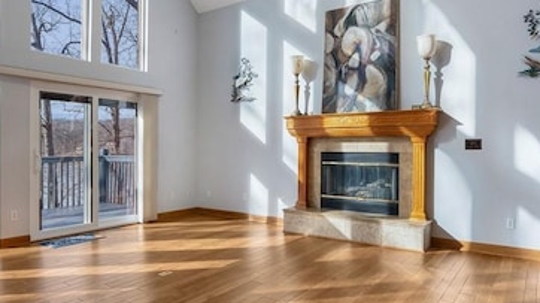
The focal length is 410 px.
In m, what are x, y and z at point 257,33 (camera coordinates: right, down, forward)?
(-0.22, -1.88, 6.46)

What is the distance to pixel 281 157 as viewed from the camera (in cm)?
620

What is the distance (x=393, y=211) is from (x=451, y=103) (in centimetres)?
148

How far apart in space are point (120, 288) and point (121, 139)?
320 cm

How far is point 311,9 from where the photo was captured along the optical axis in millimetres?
5936

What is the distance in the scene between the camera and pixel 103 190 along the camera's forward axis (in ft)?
19.0

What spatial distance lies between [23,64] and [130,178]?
7.27 ft

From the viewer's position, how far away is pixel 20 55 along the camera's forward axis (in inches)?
185

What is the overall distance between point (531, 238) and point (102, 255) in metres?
4.56

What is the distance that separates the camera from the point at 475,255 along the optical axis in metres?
4.56

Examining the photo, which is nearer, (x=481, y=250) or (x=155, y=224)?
(x=481, y=250)

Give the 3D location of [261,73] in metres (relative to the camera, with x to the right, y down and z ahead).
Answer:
(-0.15, -1.23, 6.40)

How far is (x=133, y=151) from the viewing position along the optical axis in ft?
20.3

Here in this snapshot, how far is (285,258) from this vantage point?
4281 mm

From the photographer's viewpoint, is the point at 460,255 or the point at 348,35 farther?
the point at 348,35

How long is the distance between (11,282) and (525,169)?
513 centimetres

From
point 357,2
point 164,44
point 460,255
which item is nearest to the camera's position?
point 460,255

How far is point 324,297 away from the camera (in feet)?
10.5

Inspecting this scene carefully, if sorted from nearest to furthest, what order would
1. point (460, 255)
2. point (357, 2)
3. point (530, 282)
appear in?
point (530, 282) < point (460, 255) < point (357, 2)

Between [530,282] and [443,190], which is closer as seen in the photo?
[530,282]

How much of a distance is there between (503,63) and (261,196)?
3.65 meters

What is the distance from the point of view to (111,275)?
143 inches

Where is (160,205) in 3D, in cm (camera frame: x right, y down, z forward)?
(-180, 87, 652)
